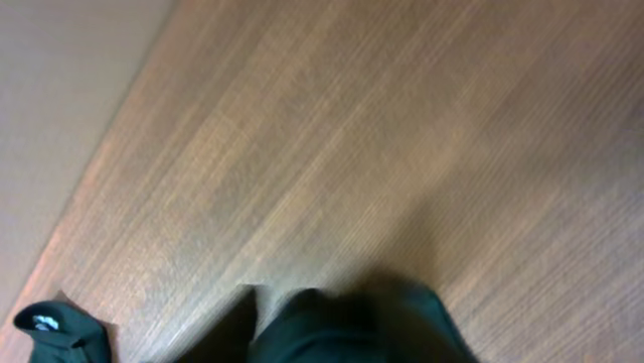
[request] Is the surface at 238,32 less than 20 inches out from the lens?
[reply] yes
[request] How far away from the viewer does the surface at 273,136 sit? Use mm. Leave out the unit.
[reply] 263
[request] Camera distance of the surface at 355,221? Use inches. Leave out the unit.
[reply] 8.7
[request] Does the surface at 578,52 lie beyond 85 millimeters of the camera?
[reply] yes
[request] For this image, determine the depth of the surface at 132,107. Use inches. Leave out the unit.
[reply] 14.0
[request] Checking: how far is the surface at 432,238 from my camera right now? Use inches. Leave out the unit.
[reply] 7.7
